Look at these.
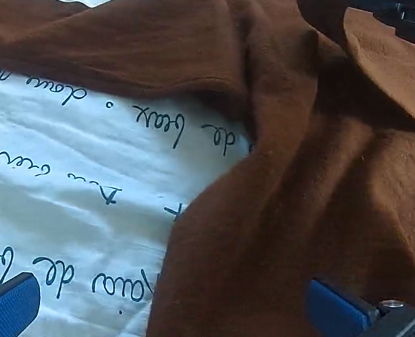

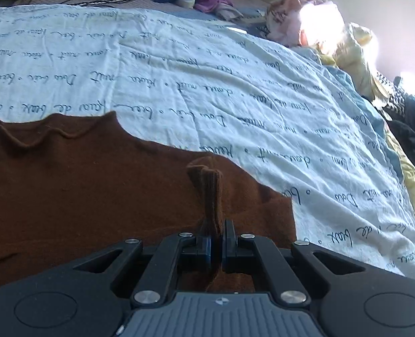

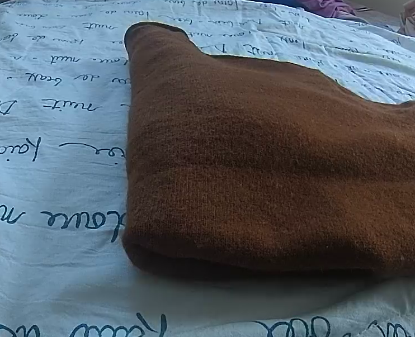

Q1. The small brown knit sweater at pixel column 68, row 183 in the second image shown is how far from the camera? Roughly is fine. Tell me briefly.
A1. It's 213 mm away.

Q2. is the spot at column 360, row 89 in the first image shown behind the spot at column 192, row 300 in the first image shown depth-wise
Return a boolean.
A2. true

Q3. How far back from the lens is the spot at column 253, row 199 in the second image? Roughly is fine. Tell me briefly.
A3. The spot at column 253, row 199 in the second image sits about 271 mm away.

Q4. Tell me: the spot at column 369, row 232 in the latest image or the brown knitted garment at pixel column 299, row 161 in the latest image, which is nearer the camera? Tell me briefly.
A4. Closer: the spot at column 369, row 232 in the latest image

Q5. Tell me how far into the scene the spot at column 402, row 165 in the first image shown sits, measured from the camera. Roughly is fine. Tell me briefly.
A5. Looks like 298 mm.

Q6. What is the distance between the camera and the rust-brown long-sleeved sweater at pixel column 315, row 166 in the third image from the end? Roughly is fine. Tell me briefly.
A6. The depth is 272 mm.

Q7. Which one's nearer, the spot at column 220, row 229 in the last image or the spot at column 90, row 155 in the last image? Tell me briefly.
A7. The spot at column 220, row 229 in the last image, by the look of it.

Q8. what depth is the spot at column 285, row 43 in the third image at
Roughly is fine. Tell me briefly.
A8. It's about 548 mm away.

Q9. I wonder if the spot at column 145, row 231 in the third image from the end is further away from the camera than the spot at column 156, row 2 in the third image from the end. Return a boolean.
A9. false

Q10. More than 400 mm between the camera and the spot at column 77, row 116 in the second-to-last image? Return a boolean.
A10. false

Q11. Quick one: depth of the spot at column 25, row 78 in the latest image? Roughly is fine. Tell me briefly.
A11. 357 mm, roughly.

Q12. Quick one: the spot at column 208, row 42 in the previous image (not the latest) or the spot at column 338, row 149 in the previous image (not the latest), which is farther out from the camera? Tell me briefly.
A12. Farther: the spot at column 208, row 42 in the previous image (not the latest)

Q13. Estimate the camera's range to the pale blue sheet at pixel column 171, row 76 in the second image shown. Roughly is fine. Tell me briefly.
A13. 384 mm, roughly.

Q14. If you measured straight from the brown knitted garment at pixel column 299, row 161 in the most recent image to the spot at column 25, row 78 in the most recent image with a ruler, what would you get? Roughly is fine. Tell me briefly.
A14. My estimate is 277 mm.

